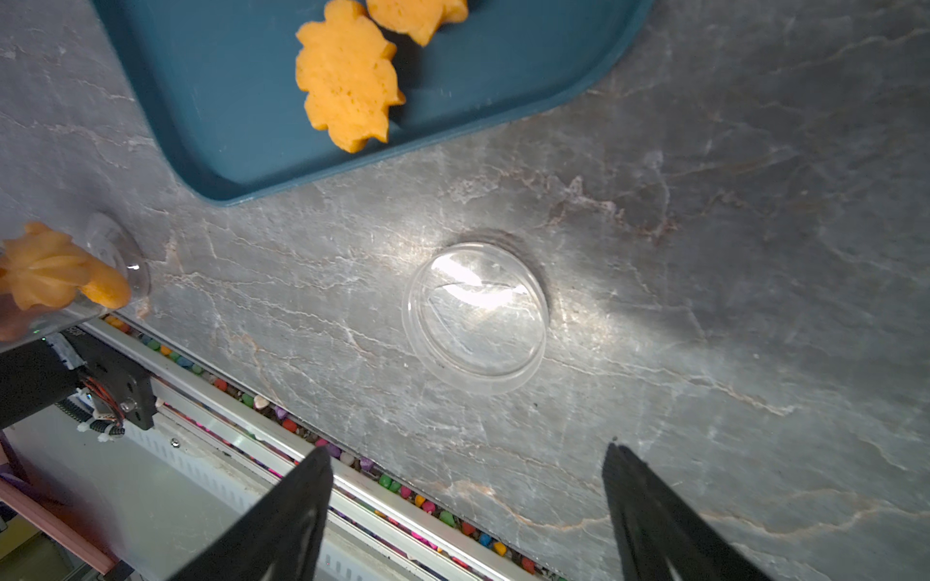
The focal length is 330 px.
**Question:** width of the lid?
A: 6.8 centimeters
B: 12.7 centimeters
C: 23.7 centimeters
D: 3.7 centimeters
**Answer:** A

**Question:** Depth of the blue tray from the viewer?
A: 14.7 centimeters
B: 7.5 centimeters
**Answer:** A

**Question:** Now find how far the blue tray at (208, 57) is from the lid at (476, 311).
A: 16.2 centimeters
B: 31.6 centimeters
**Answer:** A

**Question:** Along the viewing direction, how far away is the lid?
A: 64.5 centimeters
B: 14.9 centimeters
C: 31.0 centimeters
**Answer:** B

